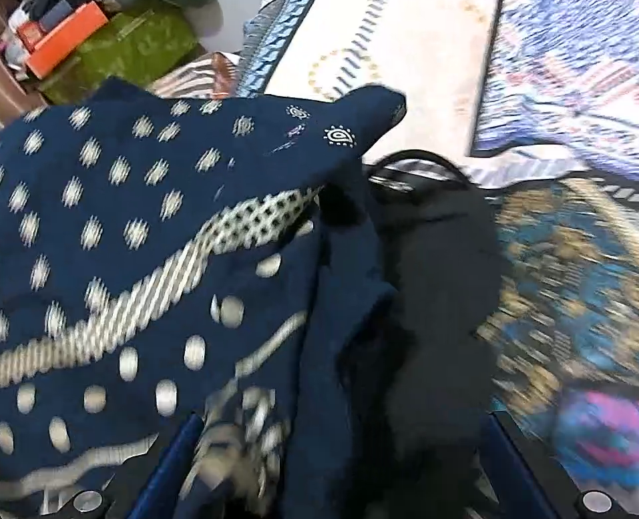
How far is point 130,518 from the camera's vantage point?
0.189 feet

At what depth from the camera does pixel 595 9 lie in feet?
0.764

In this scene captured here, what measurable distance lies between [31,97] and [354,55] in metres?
1.500

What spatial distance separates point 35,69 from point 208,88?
758 millimetres

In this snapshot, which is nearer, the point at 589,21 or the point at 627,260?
the point at 627,260

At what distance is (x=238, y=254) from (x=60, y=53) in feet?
4.280

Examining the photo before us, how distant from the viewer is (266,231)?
14.5 cm

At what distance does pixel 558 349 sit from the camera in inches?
4.74

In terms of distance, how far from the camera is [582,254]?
13.4cm

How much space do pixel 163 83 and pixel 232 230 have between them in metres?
0.805

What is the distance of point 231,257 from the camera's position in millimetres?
145

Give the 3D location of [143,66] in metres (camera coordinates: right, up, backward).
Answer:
(-0.571, 0.645, -1.156)

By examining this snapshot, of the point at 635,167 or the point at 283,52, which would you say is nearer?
the point at 635,167

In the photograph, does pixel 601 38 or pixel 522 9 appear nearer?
pixel 601 38

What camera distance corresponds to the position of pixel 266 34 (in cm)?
31.2

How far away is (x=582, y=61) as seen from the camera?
226 mm

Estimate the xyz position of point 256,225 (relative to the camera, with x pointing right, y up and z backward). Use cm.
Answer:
(-2.2, 1.2, -14.6)
